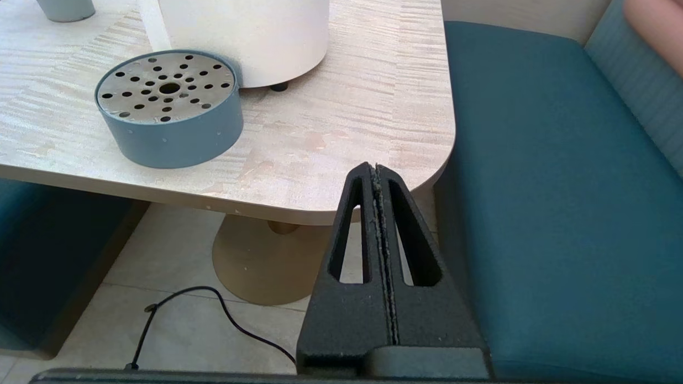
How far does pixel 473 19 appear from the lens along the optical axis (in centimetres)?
121.3

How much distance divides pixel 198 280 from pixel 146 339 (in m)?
0.184

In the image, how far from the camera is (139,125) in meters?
0.279

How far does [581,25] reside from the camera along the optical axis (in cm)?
116.5

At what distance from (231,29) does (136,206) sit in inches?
36.12

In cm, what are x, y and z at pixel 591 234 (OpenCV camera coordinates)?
(45.8, 7.8, 64.3)

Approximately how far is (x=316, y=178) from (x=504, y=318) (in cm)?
41.1

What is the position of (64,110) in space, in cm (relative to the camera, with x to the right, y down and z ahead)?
(-28.3, -8.3, 36.0)

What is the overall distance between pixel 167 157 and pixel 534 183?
68.4 centimetres

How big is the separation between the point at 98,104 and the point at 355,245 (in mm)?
904

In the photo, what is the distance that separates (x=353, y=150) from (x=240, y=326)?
0.749 m

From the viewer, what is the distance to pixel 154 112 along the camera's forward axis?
291 millimetres

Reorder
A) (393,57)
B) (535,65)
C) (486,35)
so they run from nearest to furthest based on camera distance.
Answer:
(393,57) → (535,65) → (486,35)

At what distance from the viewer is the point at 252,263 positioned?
3.354 feet

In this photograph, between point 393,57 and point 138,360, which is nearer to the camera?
point 393,57

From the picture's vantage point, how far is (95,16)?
49.7 cm

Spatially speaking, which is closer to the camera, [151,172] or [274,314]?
[151,172]

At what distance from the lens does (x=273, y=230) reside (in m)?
1.102

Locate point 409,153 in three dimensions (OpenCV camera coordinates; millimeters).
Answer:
(66, -37, 340)

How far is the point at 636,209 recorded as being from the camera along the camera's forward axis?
2.250ft

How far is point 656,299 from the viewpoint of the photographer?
1.859 feet

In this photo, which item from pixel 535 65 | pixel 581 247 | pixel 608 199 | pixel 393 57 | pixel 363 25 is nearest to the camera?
pixel 393 57

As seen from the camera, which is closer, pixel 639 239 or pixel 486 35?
pixel 639 239
